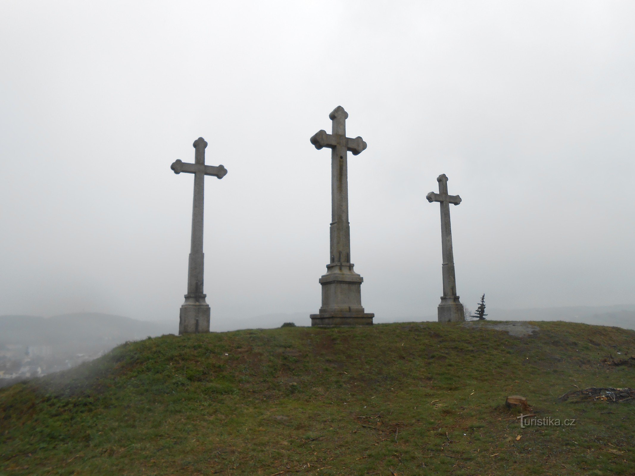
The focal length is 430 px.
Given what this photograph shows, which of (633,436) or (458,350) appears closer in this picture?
(633,436)

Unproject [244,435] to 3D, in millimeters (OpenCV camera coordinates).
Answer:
(-959, 2594, 5586)

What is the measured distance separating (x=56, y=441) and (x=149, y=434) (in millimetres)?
1283

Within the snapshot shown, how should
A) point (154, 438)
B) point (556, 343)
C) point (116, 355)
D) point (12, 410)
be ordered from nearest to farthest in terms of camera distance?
1. point (154, 438)
2. point (12, 410)
3. point (116, 355)
4. point (556, 343)

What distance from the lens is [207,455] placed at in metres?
5.05

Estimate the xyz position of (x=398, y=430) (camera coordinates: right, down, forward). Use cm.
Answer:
(109, 257, 570)

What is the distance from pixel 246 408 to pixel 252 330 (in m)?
3.74

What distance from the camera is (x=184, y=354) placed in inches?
318

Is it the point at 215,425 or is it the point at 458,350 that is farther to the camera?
the point at 458,350

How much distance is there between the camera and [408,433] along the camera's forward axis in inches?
217

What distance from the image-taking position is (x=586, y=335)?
1102cm

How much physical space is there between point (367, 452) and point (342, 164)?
28.5 ft

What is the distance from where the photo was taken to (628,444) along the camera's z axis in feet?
14.7

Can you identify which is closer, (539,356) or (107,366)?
(107,366)

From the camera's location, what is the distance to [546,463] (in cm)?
425

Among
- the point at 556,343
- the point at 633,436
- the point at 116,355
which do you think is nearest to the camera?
the point at 633,436

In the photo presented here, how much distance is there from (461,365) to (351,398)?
275 centimetres

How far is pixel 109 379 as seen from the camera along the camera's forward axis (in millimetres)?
7156

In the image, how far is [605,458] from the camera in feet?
13.9

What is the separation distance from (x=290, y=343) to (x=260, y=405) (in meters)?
2.35

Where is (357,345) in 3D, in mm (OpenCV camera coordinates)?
(858, 2331, 9242)

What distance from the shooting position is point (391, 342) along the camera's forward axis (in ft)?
31.4

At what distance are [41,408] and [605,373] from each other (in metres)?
9.98
